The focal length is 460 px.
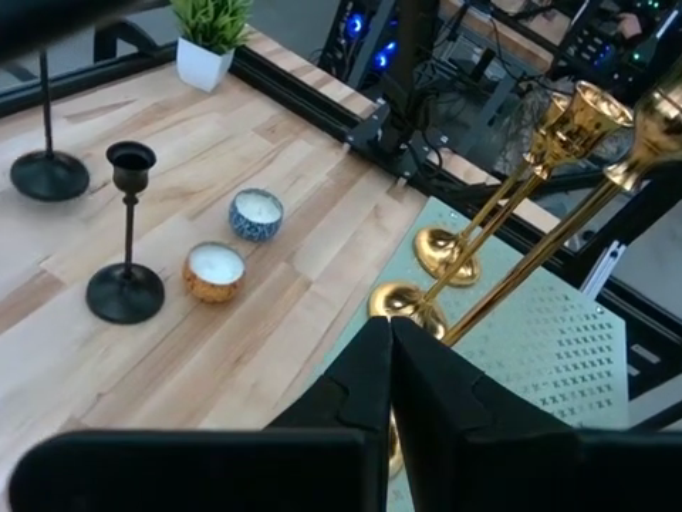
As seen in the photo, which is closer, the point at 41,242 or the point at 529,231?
the point at 41,242

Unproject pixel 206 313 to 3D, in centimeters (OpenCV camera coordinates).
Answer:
(-14.0, 6.0, 48.3)

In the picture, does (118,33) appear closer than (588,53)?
Yes

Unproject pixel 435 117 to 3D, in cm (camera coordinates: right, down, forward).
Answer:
(15.2, -22.2, 73.5)

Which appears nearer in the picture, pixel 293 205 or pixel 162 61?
pixel 293 205

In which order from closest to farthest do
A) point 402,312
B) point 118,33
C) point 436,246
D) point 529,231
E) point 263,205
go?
point 402,312 < point 436,246 < point 263,205 < point 118,33 < point 529,231

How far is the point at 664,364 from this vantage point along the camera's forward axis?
2.485 feet

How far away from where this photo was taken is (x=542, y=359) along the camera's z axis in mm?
401

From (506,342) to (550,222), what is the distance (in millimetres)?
579

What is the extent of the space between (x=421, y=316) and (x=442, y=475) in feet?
0.939

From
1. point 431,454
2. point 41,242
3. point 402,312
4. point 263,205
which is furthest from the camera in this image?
point 263,205

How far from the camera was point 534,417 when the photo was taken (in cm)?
6.1

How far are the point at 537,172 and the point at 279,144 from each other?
556 mm

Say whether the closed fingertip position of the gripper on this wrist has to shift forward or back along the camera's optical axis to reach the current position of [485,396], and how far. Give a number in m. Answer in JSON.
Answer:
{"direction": "back", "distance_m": 0.043}

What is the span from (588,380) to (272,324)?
1.032 feet

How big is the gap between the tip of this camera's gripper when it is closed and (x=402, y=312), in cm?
24.0

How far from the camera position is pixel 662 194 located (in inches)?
24.86

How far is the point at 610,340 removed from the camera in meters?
0.439

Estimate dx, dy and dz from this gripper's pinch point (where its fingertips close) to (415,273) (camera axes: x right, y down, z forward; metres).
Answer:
(0.055, -0.004, 0.303)

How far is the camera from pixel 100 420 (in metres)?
0.377

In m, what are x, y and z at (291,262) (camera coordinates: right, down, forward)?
(-0.061, 0.008, 0.577)

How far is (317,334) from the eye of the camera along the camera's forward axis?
0.518 metres

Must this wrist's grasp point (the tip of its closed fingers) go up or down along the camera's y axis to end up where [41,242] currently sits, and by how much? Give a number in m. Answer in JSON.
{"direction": "up", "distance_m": 0.034}

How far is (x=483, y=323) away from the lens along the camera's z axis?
40.7cm

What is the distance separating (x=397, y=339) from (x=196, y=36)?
28.88 inches

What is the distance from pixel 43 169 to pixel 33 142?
0.085 meters

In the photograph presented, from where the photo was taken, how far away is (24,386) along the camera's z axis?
1.220 ft
